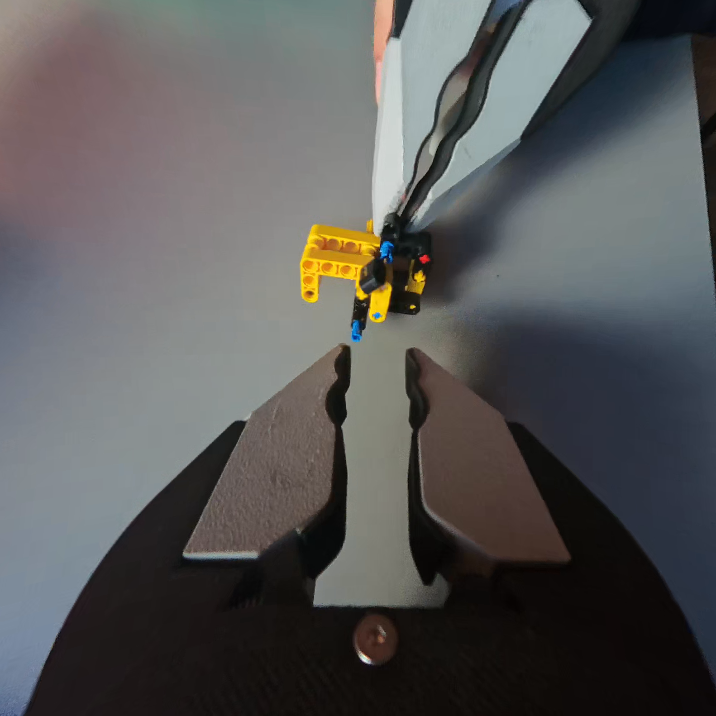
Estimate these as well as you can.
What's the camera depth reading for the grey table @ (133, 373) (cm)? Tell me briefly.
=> Close to 18.8 centimetres.
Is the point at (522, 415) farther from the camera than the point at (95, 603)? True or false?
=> true
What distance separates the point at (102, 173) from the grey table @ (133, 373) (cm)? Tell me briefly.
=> Somewhere around 12.9 centimetres.
